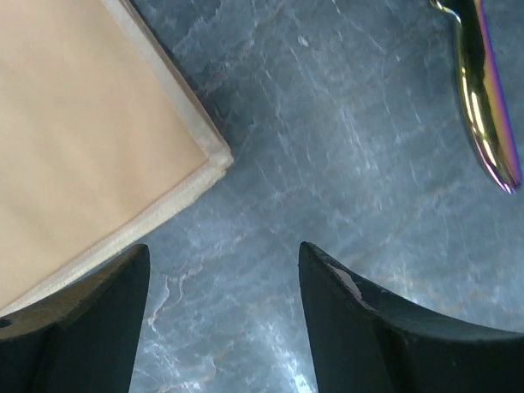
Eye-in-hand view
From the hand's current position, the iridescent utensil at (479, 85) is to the right.
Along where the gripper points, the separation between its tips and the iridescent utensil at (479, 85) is 71 mm.
